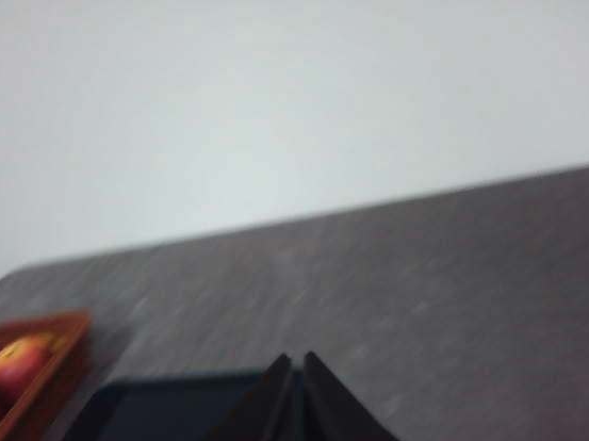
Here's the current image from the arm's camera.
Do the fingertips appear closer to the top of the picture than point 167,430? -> Yes.
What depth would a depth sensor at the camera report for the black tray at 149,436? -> 18.6 inches.
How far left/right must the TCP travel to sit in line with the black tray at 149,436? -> Left by 5.6 inches.
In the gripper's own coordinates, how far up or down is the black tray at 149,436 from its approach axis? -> Down by 10.4 inches.
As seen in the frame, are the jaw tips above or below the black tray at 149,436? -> Above.
